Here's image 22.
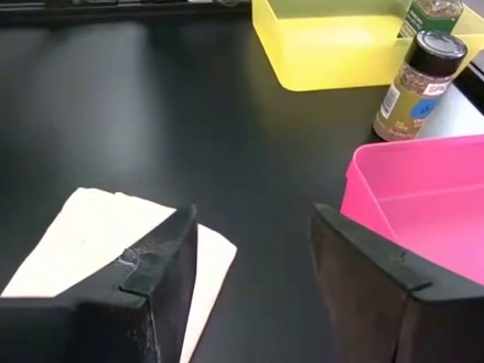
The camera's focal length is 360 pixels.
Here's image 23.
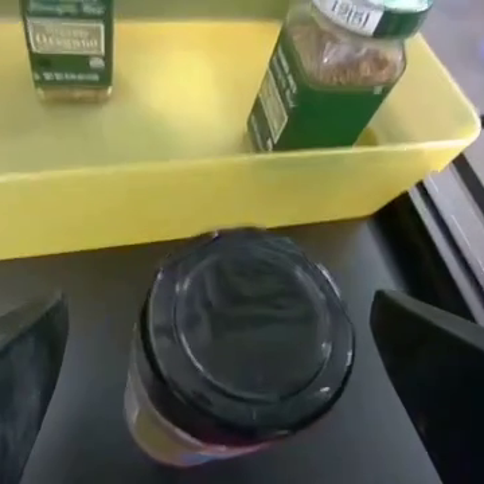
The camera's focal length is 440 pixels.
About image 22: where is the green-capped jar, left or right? right
